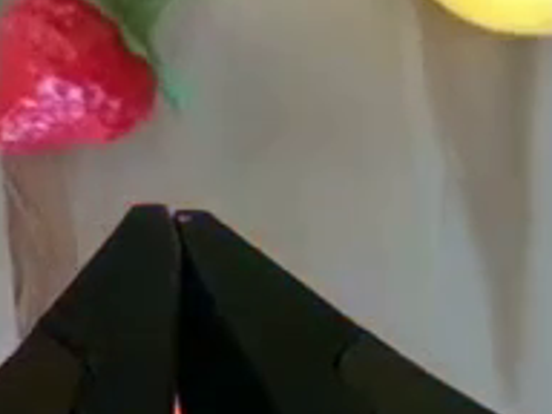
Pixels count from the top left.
Question: Which of the spot at (495, 150) and the strawberry at (79, 67) is at the front, depth-wise?
Answer: It's the strawberry at (79, 67).

Question: Estimate the distance between the camera and the spot at (67, 119). No need to be exact.
Answer: 158 millimetres.

Question: Which is nearest the camera out of the spot at (219, 148) and the spot at (21, 378)?
Answer: It's the spot at (21, 378).

Question: Work out how far the spot at (153, 363) is from the camera's viewpoint. No need to be exact.
Answer: Approximately 71 millimetres.

Question: Estimate how far from the lens the spot at (449, 139) is. No need to be exact.
Answer: Maybe 214 millimetres.

Question: Depth reading at the spot at (386, 277)? No need to be exact.
Answer: 209 millimetres, roughly.

